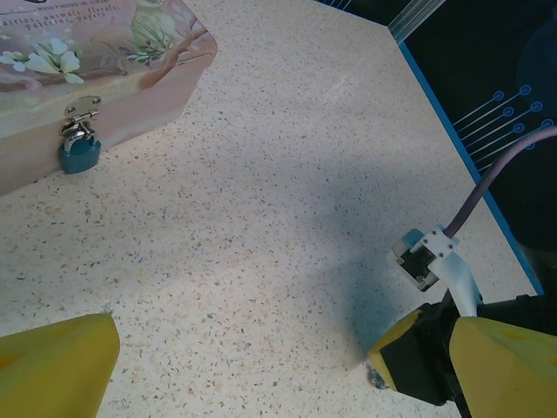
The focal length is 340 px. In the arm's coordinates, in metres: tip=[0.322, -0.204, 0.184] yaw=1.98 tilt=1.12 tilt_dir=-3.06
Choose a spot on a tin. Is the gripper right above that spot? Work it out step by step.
Tin: pixel (104, 52)
Where the gripper would land: (137, 377)
Gap right in the image ≈ -0.077 m
Gap up in the image ≈ 0.169 m
Image right, in the arm's axes = (cos(yaw), sin(yaw)) = (cos(1.98), sin(1.98)) = (-0.398, 0.917)
Image up, in the arm's axes = (-sin(yaw), cos(yaw)) = (-0.917, -0.398)
Move = gap right × image right + gap up × image up = -0.077 × (-0.398, 0.917) + 0.169 × (-0.917, -0.398) = (-0.124, -0.138) m
Goal = tip + move = (0.322, -0.204) + (-0.124, -0.138) = (0.198, -0.342) m
Distance to move = √((-0.124)² + (-0.138)²) = 0.186 m
Lined up (within 0.02 m)? 0.186 ≥ 0.02, so no
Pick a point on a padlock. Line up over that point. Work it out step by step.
Padlock: pixel (78, 155)
Where the gripper would land: (137, 377)
Gap right in the image ≈ -0.074 m
Gap up in the image ≈ 0.125 m
Image right, in the arm's axes = (cos(yaw), sin(yaw)) = (cos(1.98), sin(1.98)) = (-0.398, 0.917)
Image up, in the arm's axes = (-sin(yaw), cos(yaw)) = (-0.917, -0.398)
Move = gap right × image right + gap up × image up = -0.074 × (-0.398, 0.917) + 0.125 × (-0.917, -0.398) = (-0.085, -0.118) m
Goal = tip + move = (0.322, -0.204) + (-0.085, -0.118) = (0.237, -0.322) m
Distance to move = √((-0.085)² + (-0.118)²) = 0.145 m
Lined up already (within 0.02 m)? 0.145 ≥ 0.02, so no
